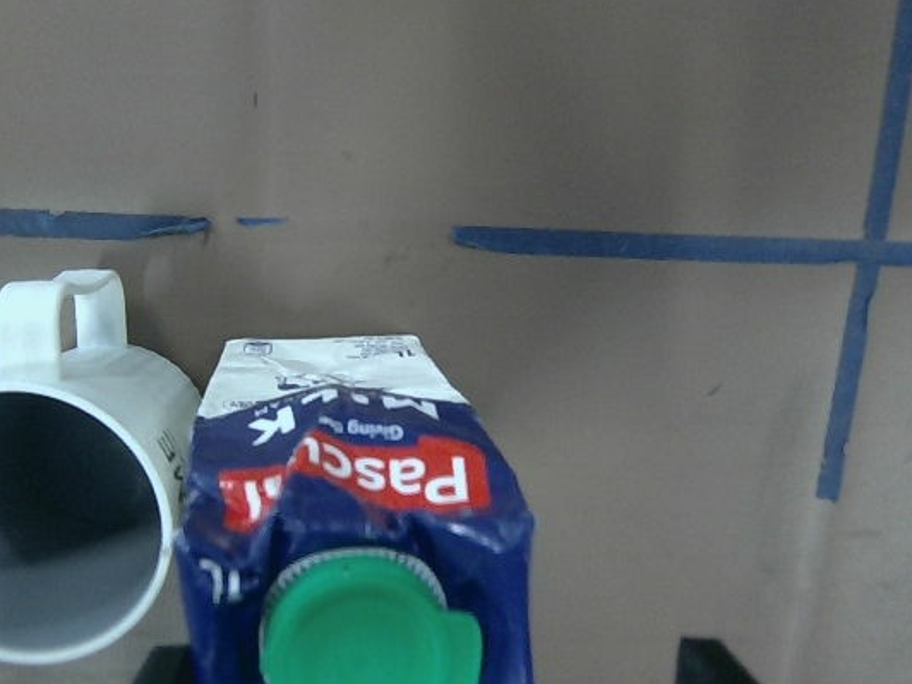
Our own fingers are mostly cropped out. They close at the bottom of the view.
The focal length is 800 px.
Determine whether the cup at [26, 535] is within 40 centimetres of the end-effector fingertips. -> yes
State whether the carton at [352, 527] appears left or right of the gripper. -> The answer is left.
